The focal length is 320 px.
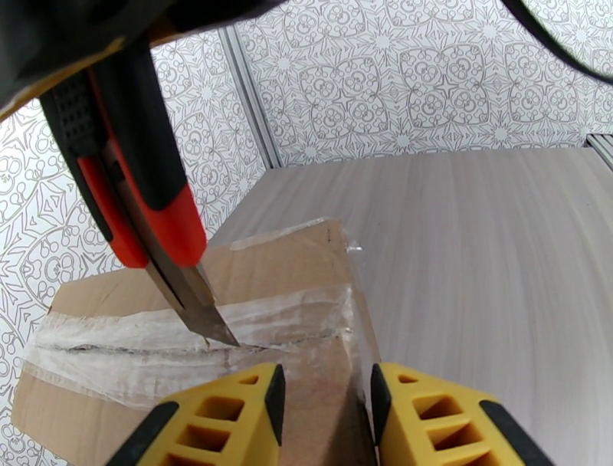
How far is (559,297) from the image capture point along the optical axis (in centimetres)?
25.3

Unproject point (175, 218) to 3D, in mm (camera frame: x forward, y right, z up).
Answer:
(67, -33, 1)

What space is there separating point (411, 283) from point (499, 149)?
1.171 ft

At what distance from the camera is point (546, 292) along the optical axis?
265 millimetres

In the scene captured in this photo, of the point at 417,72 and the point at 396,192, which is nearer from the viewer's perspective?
the point at 396,192

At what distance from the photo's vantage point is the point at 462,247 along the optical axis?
357mm

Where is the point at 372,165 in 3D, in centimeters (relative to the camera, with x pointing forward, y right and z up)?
(58.8, 8.7, 10.6)

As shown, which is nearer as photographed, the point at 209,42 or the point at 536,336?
the point at 536,336

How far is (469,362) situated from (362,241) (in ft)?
0.712

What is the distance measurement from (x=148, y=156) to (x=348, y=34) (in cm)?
60.0

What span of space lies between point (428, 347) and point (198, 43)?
627 millimetres

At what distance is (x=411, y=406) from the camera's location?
64 millimetres

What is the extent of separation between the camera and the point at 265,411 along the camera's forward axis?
0.064 m

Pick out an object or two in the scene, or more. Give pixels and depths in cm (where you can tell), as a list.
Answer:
- knife (146, 199): 6.2 cm
- table (491, 252): 33.7 cm
- express box (291, 260)

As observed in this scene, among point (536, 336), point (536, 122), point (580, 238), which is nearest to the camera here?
point (536, 336)

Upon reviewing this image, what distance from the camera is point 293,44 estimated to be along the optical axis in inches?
22.79

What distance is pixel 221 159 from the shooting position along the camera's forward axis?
1.968 ft

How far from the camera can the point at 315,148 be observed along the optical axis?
707 mm
